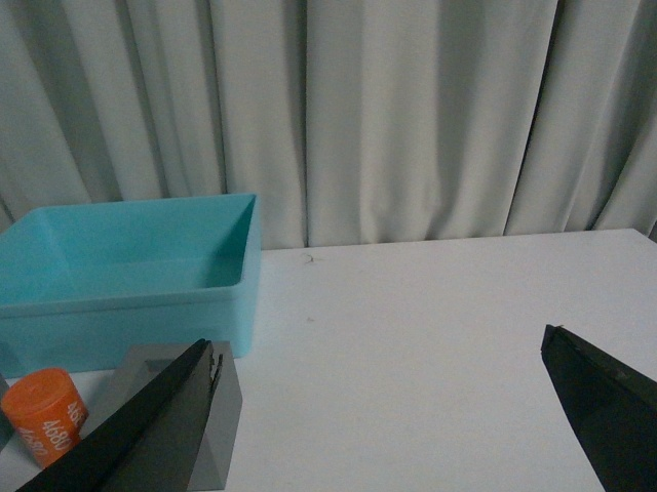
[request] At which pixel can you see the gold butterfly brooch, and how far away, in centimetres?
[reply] No gold butterfly brooch in view.
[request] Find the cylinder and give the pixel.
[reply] (44,412)
